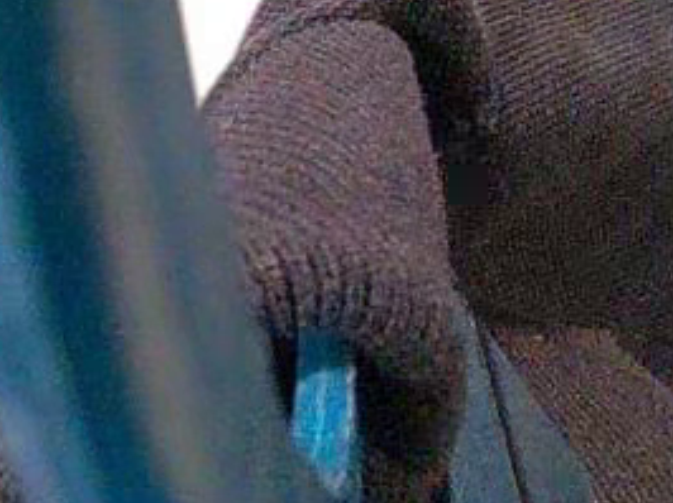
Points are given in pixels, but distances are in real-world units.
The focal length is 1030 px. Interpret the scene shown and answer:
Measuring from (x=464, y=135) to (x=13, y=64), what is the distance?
5.9 centimetres

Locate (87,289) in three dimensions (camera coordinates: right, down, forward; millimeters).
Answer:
(-16, 2, 64)

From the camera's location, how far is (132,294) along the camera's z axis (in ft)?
0.21

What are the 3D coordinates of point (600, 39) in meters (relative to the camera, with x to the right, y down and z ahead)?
(0.032, -0.026, 0.124)

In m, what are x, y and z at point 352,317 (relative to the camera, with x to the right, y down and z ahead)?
(0.001, 0.004, 0.071)

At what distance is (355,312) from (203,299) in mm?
11

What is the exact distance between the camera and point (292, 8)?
0.10 metres

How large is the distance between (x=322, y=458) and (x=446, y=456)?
0.035 feet

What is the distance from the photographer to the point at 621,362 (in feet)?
0.41

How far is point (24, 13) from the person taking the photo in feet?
0.20

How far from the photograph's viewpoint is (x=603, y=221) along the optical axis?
13.1 centimetres

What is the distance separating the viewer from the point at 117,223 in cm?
6.4

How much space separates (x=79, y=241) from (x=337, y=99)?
1.03 inches

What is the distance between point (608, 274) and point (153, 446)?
8.4 centimetres

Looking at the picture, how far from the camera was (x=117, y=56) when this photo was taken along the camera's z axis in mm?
62

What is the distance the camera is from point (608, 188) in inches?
5.05

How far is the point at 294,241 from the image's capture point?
69 millimetres
